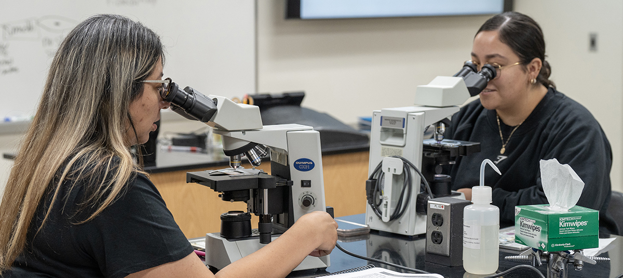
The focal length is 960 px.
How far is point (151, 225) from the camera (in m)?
1.64
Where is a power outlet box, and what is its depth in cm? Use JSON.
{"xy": [445, 230], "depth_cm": 195.9}
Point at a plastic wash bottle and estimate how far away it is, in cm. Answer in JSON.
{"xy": [482, 229], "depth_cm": 186.6}
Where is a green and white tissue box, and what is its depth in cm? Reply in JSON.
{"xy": [556, 227], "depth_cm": 178.3}
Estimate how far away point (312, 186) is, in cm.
194.8
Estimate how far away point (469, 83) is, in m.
2.35
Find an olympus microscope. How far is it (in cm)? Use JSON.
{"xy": [253, 183], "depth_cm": 186.3}
